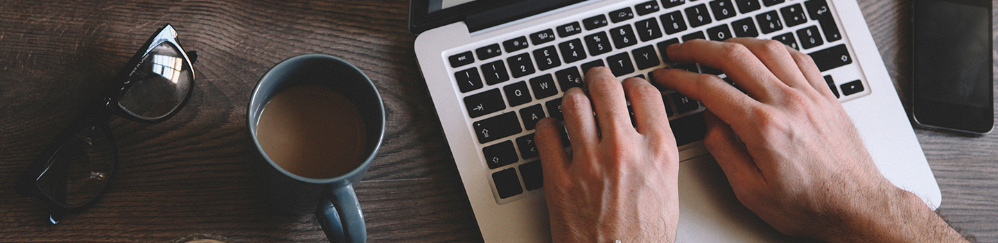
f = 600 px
estimated depth of the black glasses frame:
15 inches
the black glasses frame max extent:
5 inches
